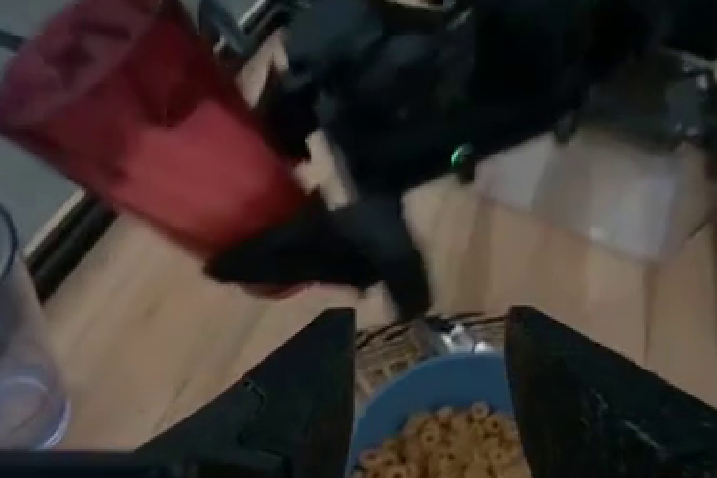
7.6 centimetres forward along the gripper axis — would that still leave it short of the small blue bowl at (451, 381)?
Yep.

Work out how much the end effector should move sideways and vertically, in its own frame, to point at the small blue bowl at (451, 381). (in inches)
1.0 to the right, 5.2 down

